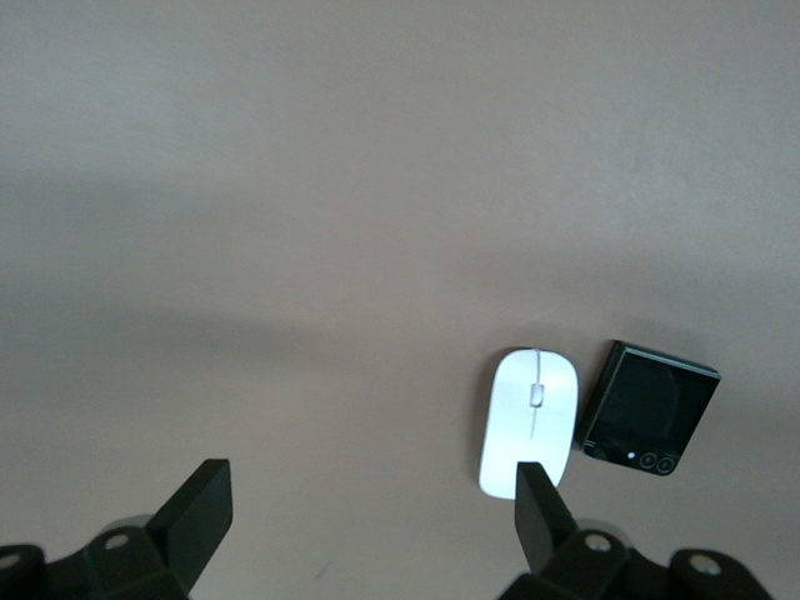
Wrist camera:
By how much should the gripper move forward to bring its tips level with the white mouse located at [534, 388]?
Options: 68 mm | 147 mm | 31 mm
147 mm
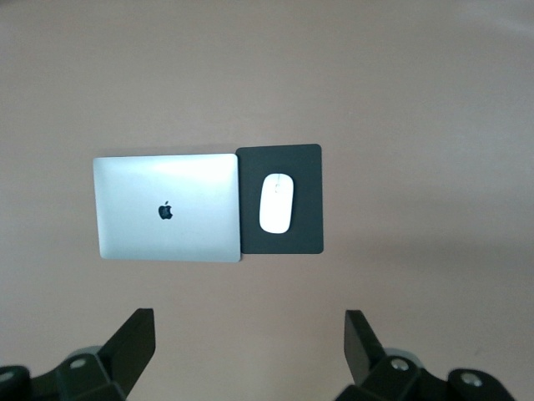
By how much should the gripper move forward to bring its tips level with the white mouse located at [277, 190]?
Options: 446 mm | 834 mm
446 mm
